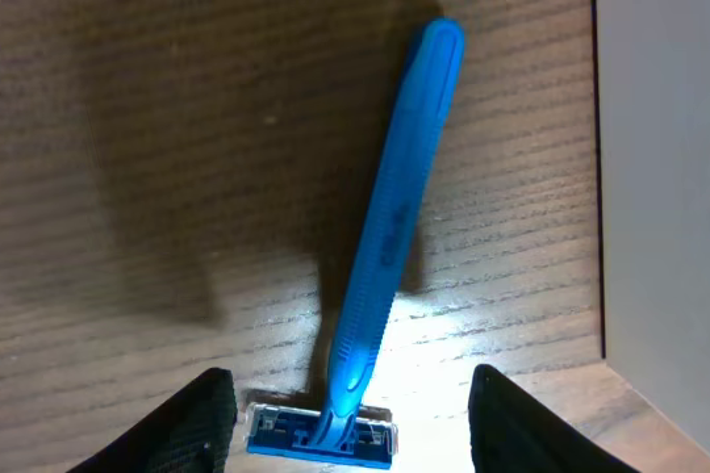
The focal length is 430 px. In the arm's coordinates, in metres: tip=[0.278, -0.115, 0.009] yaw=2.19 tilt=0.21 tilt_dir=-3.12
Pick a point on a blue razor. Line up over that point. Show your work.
Blue razor: pixel (328, 435)
Spot straight below the gripper: (334, 374)
Gap right in the picture: about -0.001 m
Gap up in the picture: about -0.019 m
Picture right, in the arm's axes = (cos(yaw), sin(yaw)) = (cos(2.19), sin(2.19)) = (-0.580, 0.814)
Picture up, in the arm's axes = (-sin(yaw), cos(yaw)) = (-0.814, -0.580)
Move = gap right * picture right + gap up * picture up = -0.001 * (-0.580, 0.814) + (-0.019) * (-0.814, -0.580) = (0.016, 0.010) m
Target = tip + move = (0.278, -0.115) + (0.016, 0.010) = (0.294, -0.105) m
Length of the move = sqrt(0.016^2 + 0.010^2) = 0.019 m
Already lined up (within 0.02 m)? 0.019 < 0.02, so yes
